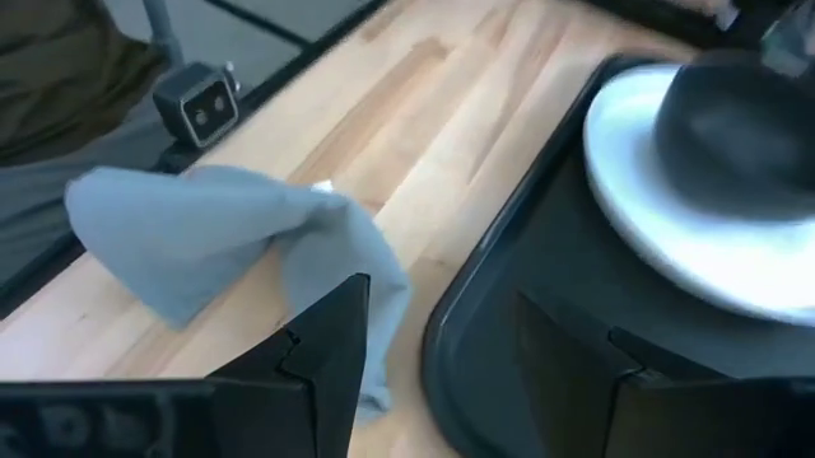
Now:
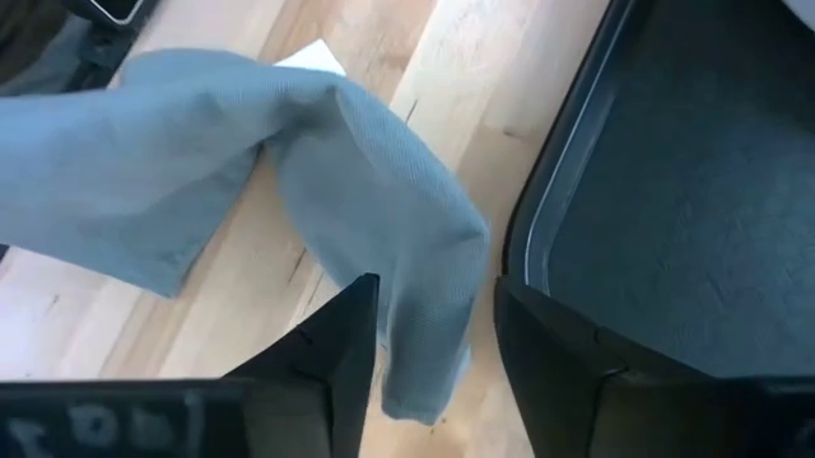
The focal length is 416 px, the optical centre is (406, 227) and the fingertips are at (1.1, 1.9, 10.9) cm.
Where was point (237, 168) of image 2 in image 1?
[253, 249]
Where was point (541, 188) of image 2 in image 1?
[454, 297]
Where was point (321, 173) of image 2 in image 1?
[316, 259]
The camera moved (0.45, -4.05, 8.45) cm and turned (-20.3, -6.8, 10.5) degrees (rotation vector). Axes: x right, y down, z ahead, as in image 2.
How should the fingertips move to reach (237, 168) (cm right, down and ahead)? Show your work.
In image 1: (253, 249)
Lens distortion: small
With the camera's turn undone = (253, 249) rotated by (20.3, 6.8, -10.5) degrees = (296, 124)
Disparity in x = 296 − 237 = 59 px
Pixels from centre = 296 − 406 = -110 px
Depth = (focal length × move right − pixels from centre × move ahead) ÷ disparity = (416 × 0.45 − (-110) × 8.45) ÷ 59 = (187.2 − (-929.5)) ÷ 59 = 1116.7 ÷ 59 = 18.9 cm
Right of the camera = (x − centre x) × depth ÷ focal length = (237 − 406) × 18.9 ÷ 416 = -7.7 cm
Down from the camera = (y − centre y) × depth ÷ focal length = (168 − 227) × 18.9 ÷ 416 = -2.7 cm
Offset = (right, down, depth) − fingertips = (-7.7, -2.7, 18.9) − (1.1, 1.9, 10.9) = (-8.8, -4.6, 8.0) cm
Is that point where the fingertips would close? no
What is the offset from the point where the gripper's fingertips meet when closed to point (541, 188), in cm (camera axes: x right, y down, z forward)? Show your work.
In image 1: (454, 297)
Lens distortion: small
With the camera's turn undone = (454, 297) rotated by (20.3, 6.8, -10.5) degrees = (504, 134)
Disparity in y = 134 − 188 = -54 px
Pixels from centre = 134 − 227 = -93 px
Depth = (focal length × move down − pixels from centre × move ahead) ÷ disparity = (416 × (-4.05) − (-93) × 8.45) ÷ (-54) = (-1684.8 − (-785.85)) ÷ (-54) = -898.95 ÷ (-54) = 16.6 cm
Right of the camera = (x − centre x) × depth ÷ focal length = (541 − 406) × 16.6 ÷ 416 = 5.4 cm
Down from the camera = (y − centre y) × depth ÷ focal length = (188 − 227) × 16.6 ÷ 416 = -1.6 cm
Offset = (right, down, depth) − fingertips = (5.4, -1.6, 16.6) − (1.1, 1.9, 10.9) = (4.3, -3.5, 5.7) cm
Is that point where the fingertips would close? no
